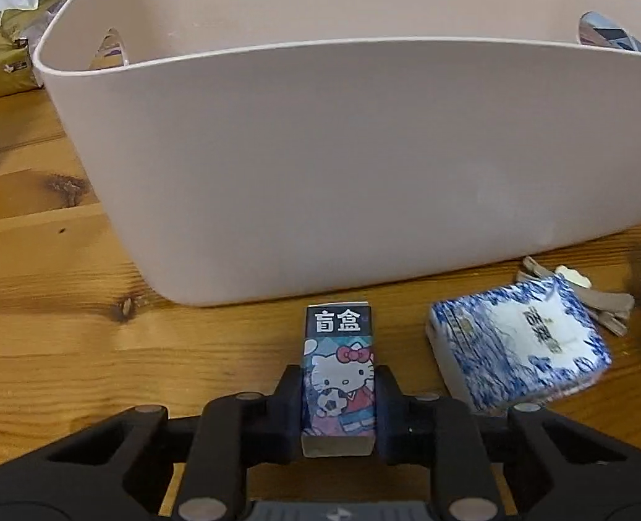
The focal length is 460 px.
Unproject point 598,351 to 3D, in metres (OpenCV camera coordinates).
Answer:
(0.108, 0.035, 0.153)

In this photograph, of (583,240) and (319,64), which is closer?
(319,64)

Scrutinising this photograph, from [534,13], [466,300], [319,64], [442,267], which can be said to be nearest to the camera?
[319,64]

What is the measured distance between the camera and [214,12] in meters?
0.260

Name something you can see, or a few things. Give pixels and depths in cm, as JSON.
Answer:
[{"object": "blue-and-white tissue packet", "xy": [518, 342], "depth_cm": 15.8}, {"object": "large beige bin", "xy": [388, 159], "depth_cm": 13.3}, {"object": "small cartoon-cat box", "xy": [340, 369], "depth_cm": 14.2}]

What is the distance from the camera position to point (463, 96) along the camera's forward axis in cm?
11.7

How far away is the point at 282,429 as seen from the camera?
0.101 m

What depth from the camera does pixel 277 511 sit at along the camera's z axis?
60 millimetres

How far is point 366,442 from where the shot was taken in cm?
13.0

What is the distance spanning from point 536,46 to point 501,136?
0.111 feet

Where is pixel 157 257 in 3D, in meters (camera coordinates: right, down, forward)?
(-0.059, -0.001, 0.159)

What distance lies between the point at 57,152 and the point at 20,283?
0.384ft

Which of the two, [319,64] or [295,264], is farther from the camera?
[295,264]

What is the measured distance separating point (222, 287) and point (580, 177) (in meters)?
0.147

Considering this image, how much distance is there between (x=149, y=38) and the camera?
245 millimetres

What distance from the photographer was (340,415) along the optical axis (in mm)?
132

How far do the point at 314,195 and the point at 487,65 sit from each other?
0.211ft

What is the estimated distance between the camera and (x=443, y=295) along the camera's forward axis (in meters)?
0.199
